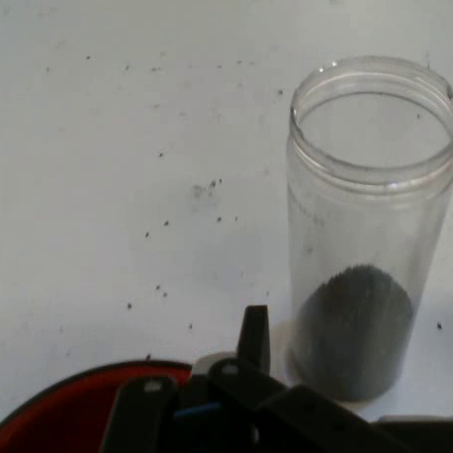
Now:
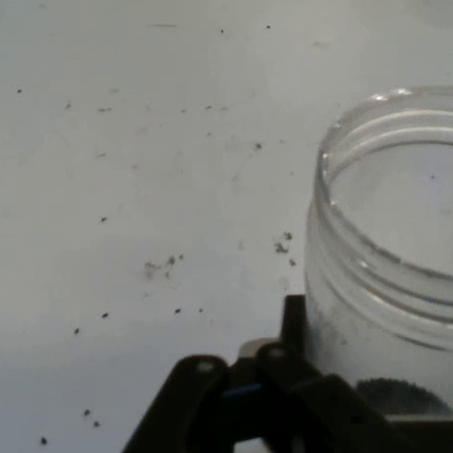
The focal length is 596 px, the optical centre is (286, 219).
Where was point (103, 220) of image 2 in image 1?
[160, 155]
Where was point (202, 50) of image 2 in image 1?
[233, 14]
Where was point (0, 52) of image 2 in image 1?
[69, 26]
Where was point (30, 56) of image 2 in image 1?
[93, 28]
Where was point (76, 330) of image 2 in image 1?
[146, 234]
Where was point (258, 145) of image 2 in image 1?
[280, 92]
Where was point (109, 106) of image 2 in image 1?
[159, 66]
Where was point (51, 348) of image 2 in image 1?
[129, 247]
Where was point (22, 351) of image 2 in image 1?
[108, 249]
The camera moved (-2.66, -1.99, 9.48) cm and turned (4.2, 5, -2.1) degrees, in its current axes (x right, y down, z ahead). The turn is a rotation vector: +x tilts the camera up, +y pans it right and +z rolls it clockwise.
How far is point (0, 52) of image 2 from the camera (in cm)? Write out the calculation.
Match in image 1: (69, 26)
Lens distortion: small
Corrected for the turn = (69, 26) rotated by (-4.2, -5, 2.1) degrees = (20, 58)
Parallax in x = 20 - 0 = 20 px
Pixels from centre = 20 - 286 = -266 px
Depth = (focal length * move right - pixels from centre * move ahead) / parallax = (596 * (-2.66) - (-266) * 9.48) / 20 = (-1585.36 - (-2521.68)) / 20 = 936.32 / 20 = 46.8 cm
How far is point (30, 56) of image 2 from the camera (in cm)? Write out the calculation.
Match in image 1: (93, 28)
Lens distortion: small
Corrected for the turn = (93, 28) rotated by (-4.2, -5, 2.1) degrees = (45, 62)
Parallax in x = 45 - 30 = 15 px
Pixels from centre = 45 - 286 = -241 px
Depth = (focal length * move right - pixels from centre * move ahead) / parallax = (596 * (-2.66) - (-241) * 9.48) / 15 = (-1585.36 - (-2284.68)) / 15 = 699.32 / 15 = 46.6 cm
